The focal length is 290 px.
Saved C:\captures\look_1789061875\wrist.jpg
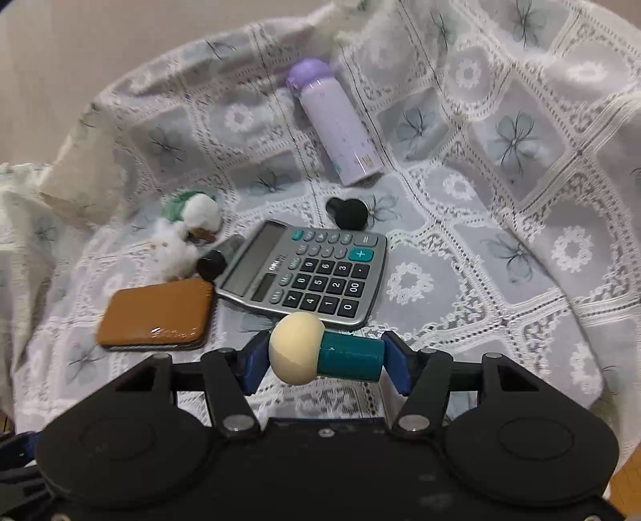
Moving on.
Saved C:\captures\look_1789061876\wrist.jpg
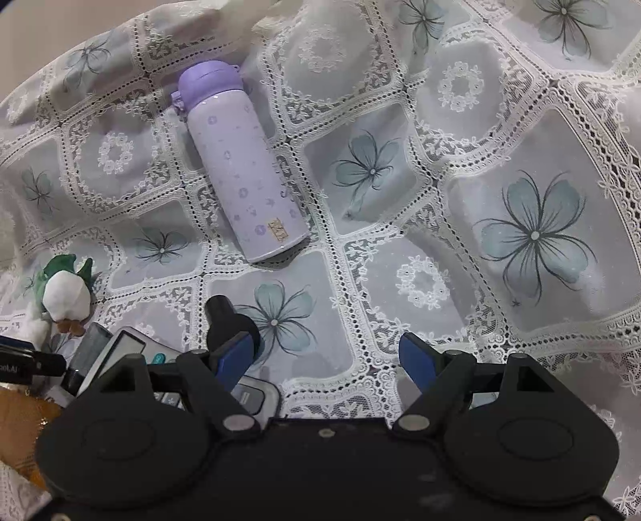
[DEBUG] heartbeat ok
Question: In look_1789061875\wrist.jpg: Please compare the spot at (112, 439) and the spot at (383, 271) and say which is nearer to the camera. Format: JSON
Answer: {"result": "spot at (112, 439)"}

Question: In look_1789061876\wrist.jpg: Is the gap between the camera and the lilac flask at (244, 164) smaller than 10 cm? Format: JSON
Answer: {"result": false}

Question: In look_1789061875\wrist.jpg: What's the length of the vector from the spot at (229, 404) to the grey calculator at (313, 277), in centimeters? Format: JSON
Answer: {"result_cm": 21.1}

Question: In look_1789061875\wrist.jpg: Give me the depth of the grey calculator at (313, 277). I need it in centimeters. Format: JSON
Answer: {"result_cm": 27.3}

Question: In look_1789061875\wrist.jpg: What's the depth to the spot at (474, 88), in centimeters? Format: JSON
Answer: {"result_cm": 29.9}

